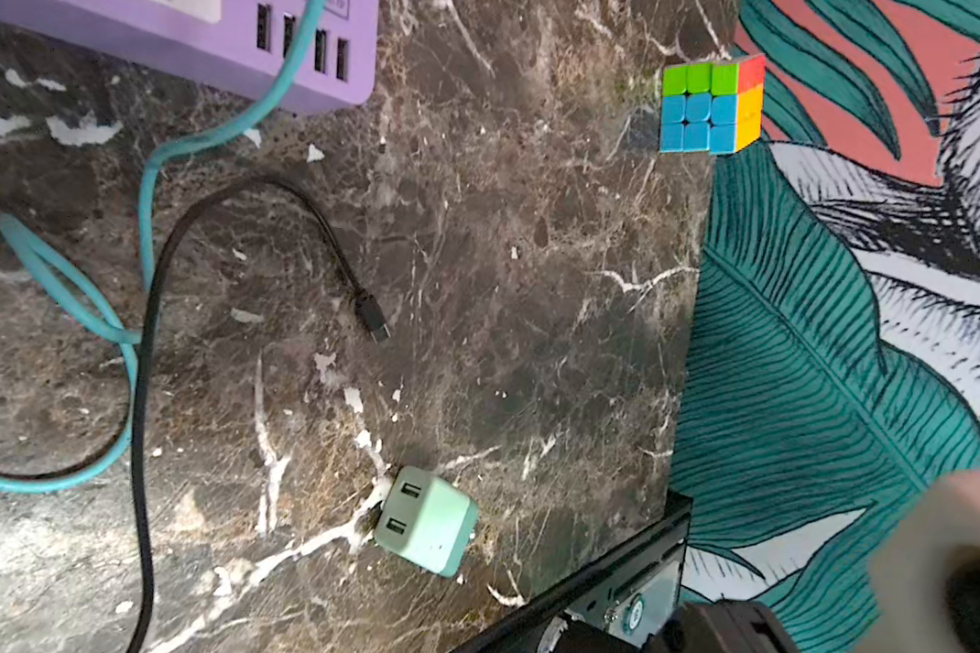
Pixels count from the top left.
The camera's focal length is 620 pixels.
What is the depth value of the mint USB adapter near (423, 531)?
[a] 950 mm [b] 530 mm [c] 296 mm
[c] 296 mm
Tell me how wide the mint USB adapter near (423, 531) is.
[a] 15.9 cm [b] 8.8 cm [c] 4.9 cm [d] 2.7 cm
[c] 4.9 cm
